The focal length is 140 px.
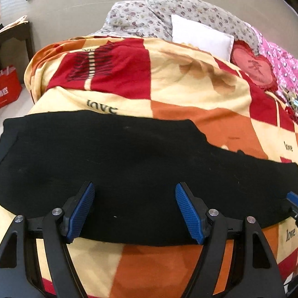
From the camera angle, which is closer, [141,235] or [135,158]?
[141,235]

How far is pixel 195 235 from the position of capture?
0.069m

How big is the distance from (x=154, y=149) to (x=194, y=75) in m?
0.215

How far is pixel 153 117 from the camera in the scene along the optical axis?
200 mm

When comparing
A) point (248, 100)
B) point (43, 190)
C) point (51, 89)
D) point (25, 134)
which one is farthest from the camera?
point (248, 100)

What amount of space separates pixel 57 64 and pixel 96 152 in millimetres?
375

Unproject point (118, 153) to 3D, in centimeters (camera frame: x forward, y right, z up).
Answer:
(13.9, -3.0, -0.4)

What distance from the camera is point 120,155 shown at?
13.8 centimetres

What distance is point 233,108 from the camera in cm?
26.4

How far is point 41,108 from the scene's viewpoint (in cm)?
19.6

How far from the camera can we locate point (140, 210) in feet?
0.377

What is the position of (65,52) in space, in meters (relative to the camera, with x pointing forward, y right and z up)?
(0.307, -0.249, 0.304)

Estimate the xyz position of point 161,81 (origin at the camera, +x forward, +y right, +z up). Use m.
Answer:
(0.267, 0.028, 0.137)

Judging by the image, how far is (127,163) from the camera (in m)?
0.136

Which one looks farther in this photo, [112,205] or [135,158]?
[135,158]

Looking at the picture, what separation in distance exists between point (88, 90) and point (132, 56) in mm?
117

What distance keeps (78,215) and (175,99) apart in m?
0.245

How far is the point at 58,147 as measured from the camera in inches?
5.15

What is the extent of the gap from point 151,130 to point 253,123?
0.924 ft

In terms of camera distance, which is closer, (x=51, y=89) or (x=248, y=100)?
(x=51, y=89)

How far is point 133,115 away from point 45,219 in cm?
17.4

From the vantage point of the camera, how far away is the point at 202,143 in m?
0.170

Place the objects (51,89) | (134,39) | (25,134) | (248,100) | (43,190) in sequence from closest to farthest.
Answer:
1. (43,190)
2. (25,134)
3. (51,89)
4. (248,100)
5. (134,39)
